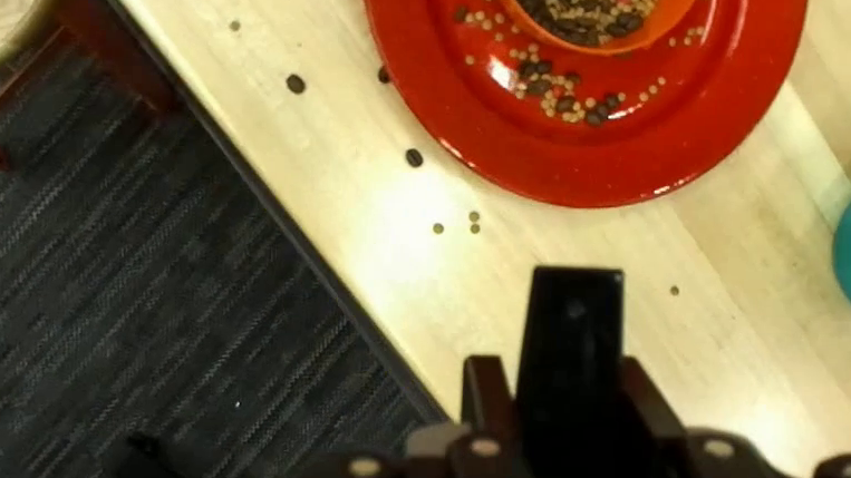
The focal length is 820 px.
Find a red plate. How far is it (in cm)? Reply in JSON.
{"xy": [615, 164], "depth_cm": 46.7}
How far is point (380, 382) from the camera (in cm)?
152.5
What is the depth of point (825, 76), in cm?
50.5
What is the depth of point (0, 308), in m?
1.396
